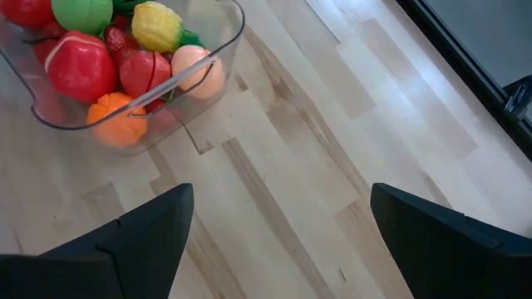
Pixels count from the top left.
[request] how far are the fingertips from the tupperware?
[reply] 31.0 cm away.
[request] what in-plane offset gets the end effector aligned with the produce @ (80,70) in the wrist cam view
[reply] 17.5 cm left and 3.7 cm up in the gripper frame.
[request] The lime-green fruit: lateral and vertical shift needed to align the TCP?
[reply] Shift 18.5 cm left and 8.5 cm up.
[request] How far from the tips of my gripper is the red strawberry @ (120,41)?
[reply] 24.8 cm from the fingertips.
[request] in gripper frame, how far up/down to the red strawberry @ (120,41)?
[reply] In the gripper frame, the vertical correction needed to align with the red strawberry @ (120,41) is 6.1 cm up.
